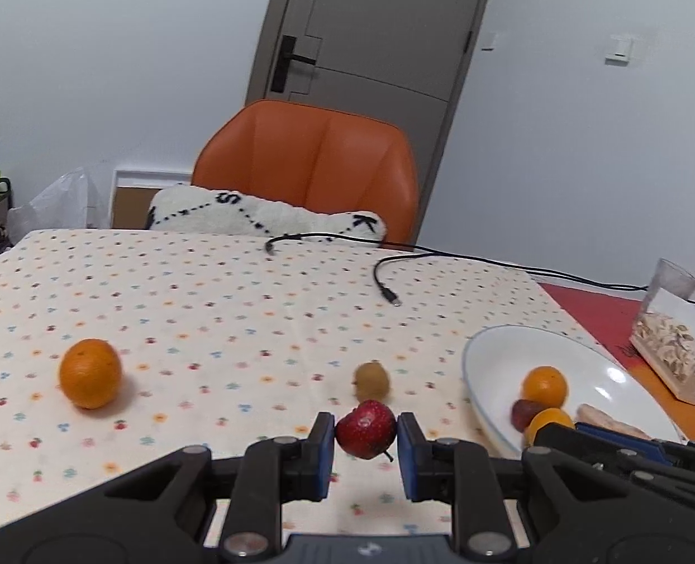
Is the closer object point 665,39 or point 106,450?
point 106,450

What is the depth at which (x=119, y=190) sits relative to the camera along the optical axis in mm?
1414

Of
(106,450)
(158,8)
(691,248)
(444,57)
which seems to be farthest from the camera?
(444,57)

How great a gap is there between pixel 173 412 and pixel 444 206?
1673 millimetres

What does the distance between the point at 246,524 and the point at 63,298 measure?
0.335 m

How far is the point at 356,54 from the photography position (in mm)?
1509

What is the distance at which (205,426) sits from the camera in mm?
227

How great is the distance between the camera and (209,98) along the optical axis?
145.6 cm

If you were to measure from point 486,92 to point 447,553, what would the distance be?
5.763 feet

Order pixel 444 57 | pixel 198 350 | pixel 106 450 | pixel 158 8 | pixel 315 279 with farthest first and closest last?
pixel 444 57, pixel 158 8, pixel 315 279, pixel 198 350, pixel 106 450

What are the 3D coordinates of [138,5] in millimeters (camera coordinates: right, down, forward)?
(-803, -1080, 1180)

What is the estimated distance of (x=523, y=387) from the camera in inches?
11.64

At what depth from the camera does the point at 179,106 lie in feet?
4.695

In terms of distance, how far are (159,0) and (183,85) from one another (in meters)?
0.385

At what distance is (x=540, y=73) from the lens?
1.209 m

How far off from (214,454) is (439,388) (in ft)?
0.589

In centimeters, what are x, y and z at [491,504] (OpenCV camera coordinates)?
(2.7, 4.2, 6.8)

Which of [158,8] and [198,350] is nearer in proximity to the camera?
[198,350]

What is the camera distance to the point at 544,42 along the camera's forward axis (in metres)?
1.176

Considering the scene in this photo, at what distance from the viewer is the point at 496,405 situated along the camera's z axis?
0.953ft

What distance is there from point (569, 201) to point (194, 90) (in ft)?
4.545

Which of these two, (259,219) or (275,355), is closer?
(275,355)

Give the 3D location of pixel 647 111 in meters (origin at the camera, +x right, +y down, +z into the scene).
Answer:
(0.772, -0.476, 0.814)
